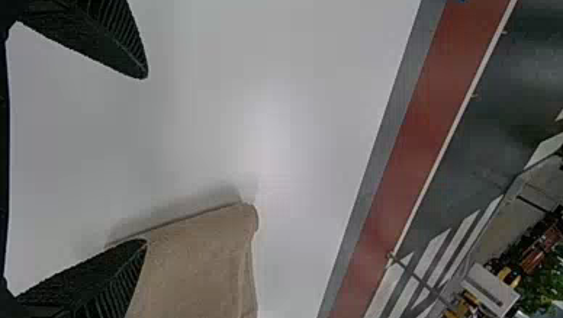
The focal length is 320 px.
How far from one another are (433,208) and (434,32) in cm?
227.0

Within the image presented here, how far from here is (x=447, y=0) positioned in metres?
1.823

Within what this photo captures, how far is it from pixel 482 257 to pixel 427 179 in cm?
576.3

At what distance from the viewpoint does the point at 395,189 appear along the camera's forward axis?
2.688m

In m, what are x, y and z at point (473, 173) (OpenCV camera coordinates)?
(2.320, 0.176, 3.834)

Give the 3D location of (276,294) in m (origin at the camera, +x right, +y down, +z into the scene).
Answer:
(-0.010, 0.255, 0.592)

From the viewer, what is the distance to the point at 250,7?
0.286 meters

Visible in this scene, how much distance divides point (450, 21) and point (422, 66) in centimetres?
30.6

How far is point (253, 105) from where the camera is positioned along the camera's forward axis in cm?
34.3

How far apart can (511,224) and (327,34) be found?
8.943m

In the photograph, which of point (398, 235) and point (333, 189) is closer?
point (333, 189)

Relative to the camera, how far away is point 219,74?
0.301 m

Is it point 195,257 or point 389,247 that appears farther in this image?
point 389,247

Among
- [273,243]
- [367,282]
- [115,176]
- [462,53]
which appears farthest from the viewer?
[367,282]

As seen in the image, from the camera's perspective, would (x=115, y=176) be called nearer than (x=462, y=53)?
Yes

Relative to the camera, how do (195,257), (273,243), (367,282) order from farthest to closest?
(367,282)
(273,243)
(195,257)

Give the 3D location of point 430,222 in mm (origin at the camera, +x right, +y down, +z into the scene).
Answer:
(1768, 761, 3775)

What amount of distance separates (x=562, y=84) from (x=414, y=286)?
3495 mm

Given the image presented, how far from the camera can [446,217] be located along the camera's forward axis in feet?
13.379

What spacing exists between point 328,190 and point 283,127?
17.9 centimetres

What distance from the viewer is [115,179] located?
11.38 inches

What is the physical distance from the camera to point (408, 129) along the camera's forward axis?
2.303 metres

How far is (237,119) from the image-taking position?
0.340 meters
